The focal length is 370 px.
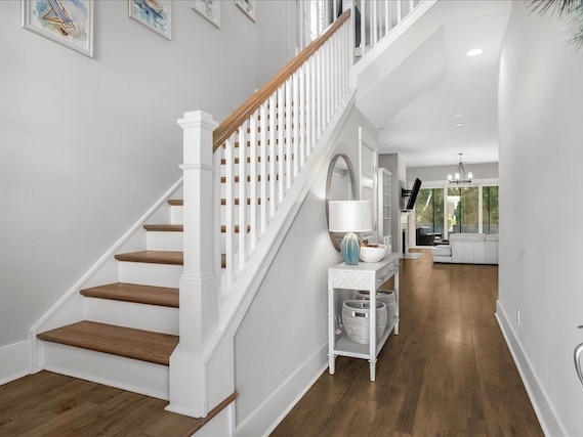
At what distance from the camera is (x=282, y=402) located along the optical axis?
7.01ft

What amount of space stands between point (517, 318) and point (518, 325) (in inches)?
2.5

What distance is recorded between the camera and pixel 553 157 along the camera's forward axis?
1.82 meters

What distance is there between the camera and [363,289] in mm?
2635

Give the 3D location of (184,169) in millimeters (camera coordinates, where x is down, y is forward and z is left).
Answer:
(-207, 1582, 449)

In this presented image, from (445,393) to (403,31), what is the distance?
299 centimetres

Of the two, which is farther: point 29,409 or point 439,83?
point 439,83

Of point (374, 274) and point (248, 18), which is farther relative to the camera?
point (248, 18)

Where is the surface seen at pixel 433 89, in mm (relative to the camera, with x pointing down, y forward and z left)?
(-1719, 4971, -1897)

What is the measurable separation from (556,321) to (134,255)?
238 cm

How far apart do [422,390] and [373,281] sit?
743 millimetres

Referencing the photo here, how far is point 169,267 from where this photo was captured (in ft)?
7.57

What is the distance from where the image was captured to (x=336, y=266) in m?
2.87

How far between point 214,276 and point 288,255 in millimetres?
747

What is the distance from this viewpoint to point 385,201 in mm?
8212

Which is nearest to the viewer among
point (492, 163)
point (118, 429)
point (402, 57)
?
point (118, 429)

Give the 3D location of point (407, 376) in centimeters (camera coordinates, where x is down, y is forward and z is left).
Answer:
(111, 262, -81)

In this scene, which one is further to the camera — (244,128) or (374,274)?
(374,274)

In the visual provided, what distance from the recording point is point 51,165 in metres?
2.09

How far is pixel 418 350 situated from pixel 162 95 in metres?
2.89

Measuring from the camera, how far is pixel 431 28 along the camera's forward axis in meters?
3.33

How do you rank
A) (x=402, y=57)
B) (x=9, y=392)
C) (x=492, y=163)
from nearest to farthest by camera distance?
(x=9, y=392) → (x=402, y=57) → (x=492, y=163)

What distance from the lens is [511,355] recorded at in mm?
2914
